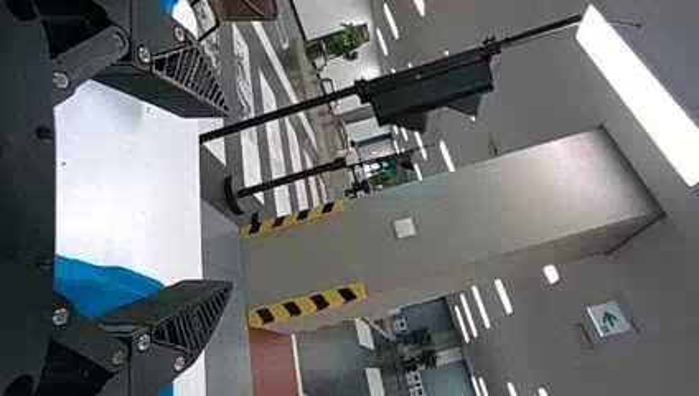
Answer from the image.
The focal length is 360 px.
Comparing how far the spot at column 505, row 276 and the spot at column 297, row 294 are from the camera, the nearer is the spot at column 297, row 294.
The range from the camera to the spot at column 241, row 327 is 225cm.
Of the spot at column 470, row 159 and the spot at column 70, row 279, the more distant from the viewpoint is the spot at column 470, row 159.
